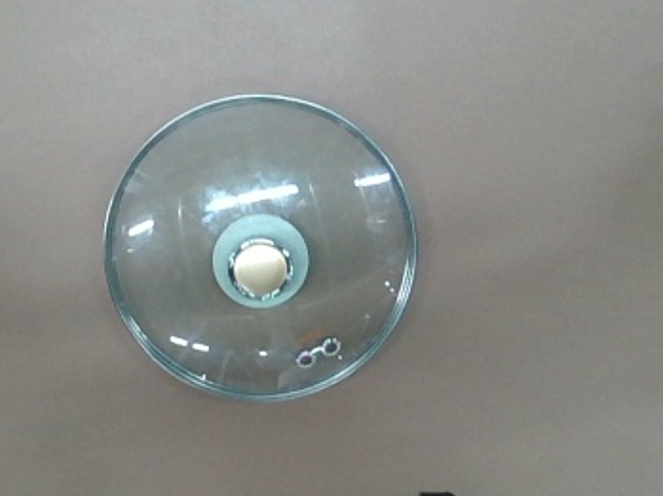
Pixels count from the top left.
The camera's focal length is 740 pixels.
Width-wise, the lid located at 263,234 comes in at 237mm.
